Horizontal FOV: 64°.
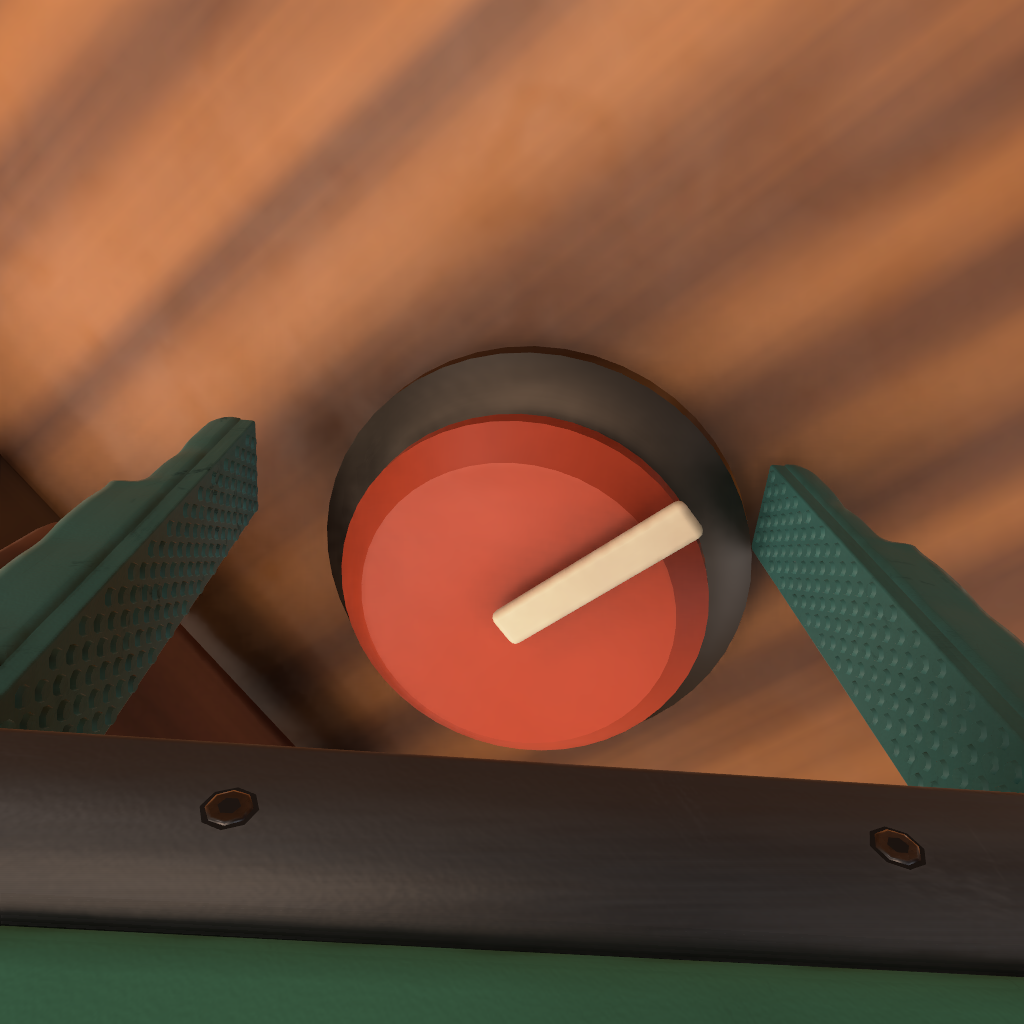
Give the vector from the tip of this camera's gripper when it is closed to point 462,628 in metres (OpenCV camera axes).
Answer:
(-0.013, 0.036, 0.002)

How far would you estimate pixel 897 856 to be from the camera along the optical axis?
0.071 metres

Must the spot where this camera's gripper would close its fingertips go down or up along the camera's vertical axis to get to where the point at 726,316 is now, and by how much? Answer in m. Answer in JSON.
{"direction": "up", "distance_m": 0.042}

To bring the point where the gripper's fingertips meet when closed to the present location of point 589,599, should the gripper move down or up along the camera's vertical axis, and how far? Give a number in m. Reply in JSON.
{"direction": "down", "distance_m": 0.027}

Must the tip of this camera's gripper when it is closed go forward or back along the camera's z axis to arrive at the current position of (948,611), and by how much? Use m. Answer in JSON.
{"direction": "back", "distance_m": 0.069}

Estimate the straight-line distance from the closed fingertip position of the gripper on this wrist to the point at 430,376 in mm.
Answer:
36

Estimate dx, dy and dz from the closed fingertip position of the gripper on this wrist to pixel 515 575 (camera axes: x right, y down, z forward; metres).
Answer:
(0.001, 0.022, -0.007)

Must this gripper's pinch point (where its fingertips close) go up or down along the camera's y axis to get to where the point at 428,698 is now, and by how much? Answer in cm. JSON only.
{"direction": "down", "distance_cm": 5.7}

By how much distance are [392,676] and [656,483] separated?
3.47 inches

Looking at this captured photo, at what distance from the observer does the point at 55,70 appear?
208 millimetres

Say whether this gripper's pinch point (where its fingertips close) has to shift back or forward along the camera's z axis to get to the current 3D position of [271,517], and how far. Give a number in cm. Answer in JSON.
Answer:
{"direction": "forward", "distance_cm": 4.0}

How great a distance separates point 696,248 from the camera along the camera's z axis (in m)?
0.198

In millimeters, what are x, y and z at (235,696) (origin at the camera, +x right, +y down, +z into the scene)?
(-76, 51, 225)

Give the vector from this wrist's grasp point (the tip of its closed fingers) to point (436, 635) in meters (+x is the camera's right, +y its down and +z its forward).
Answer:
(-0.020, 0.039, 0.004)

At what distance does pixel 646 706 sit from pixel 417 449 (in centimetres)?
8.9

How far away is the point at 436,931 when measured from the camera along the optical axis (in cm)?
6.1

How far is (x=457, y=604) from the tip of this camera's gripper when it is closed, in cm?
3.3

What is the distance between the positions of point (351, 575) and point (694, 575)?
8.8 cm

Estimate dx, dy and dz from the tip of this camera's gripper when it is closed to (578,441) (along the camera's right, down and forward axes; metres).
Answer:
(0.015, -0.010, -0.017)

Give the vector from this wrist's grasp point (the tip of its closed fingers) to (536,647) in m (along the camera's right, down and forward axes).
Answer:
(0.006, 0.041, 0.000)
